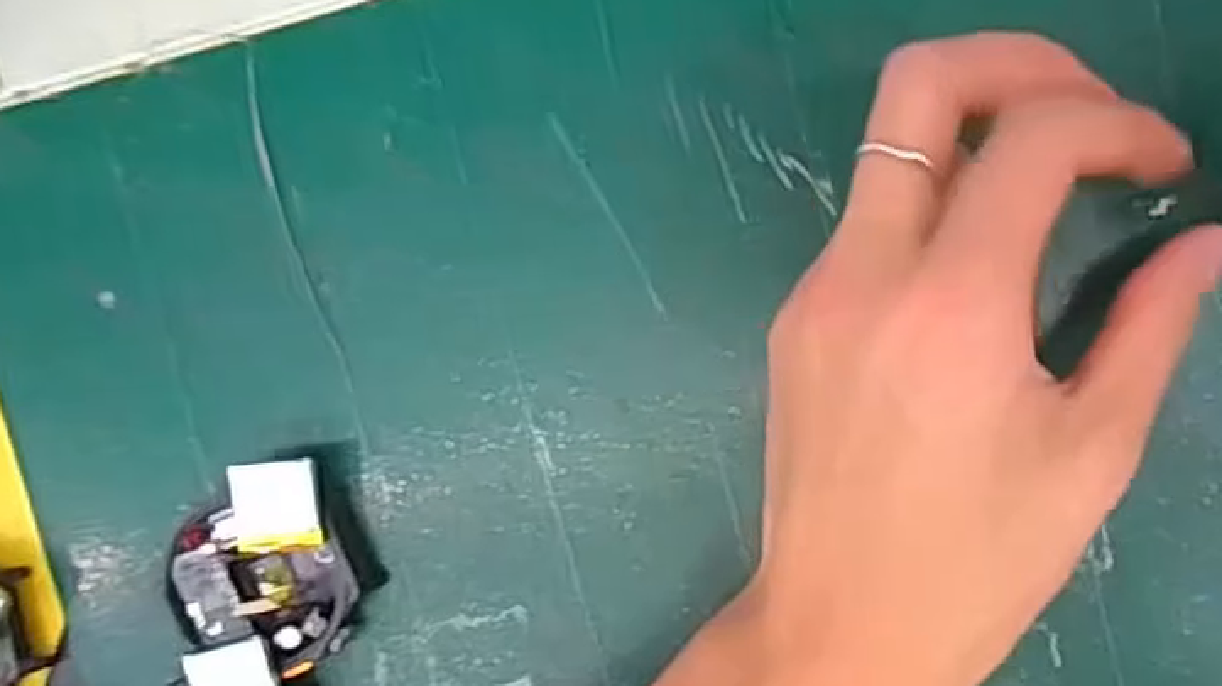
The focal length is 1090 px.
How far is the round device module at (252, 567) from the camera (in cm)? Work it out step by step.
Edge pixels: (288, 458), (288, 679)
Real size ≈ 5.7 cm
Size in pixels = 679 − 458 = 221 px
Distance = focal length × real size / size in pixels = 1090 × 5.7 / 221 = 28.1 cm
